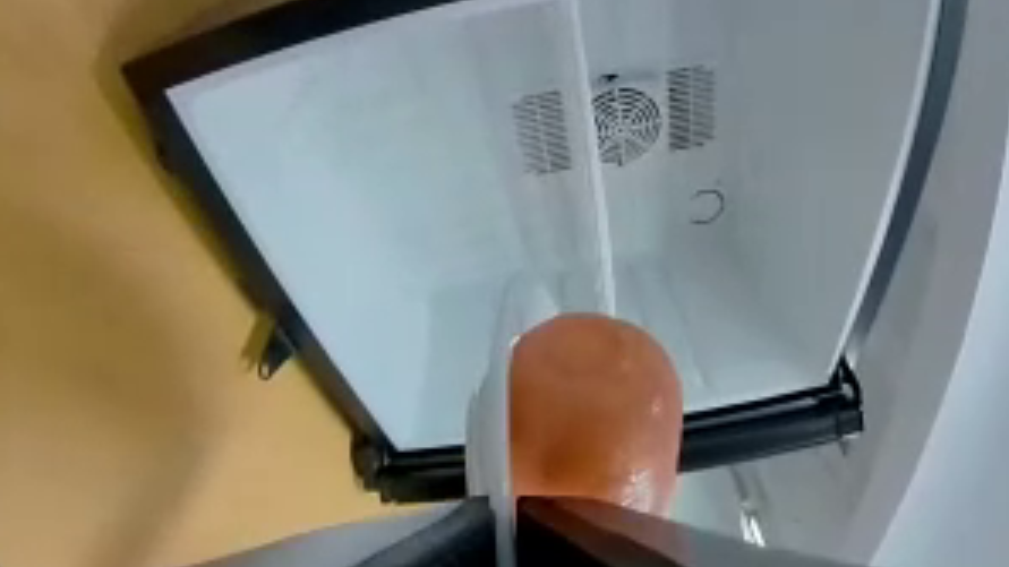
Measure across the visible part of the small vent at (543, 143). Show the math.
Actual size ≈ 8.4 cm
Edge pixels: (535, 93), (549, 173)
Size in the image = √((549 − 535)² + (173 − 93)²) = 81 px
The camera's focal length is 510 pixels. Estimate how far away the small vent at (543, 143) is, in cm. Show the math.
Distance = focal length × actual size / size in the image = 510 × 8.4 / 81 = 52.9 cm
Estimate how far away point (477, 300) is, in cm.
59.5
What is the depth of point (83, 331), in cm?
21.1
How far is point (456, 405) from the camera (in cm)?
49.1
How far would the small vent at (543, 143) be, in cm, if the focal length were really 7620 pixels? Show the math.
Distance = focal length × actual size / size in the image = 7620 × 8.4 / 81 = 790.2 cm
